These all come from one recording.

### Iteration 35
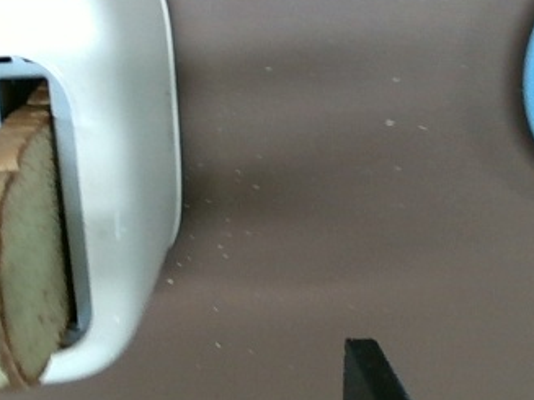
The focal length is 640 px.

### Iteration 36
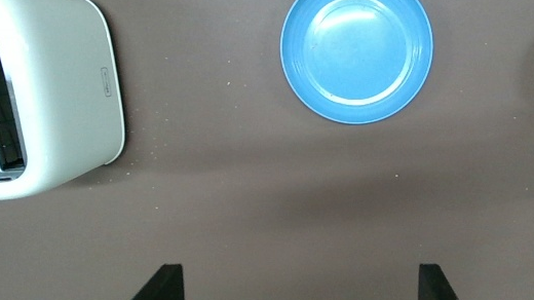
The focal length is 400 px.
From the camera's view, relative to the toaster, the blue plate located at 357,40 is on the right.
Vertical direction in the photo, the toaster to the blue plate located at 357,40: up.
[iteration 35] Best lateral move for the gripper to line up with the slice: left.
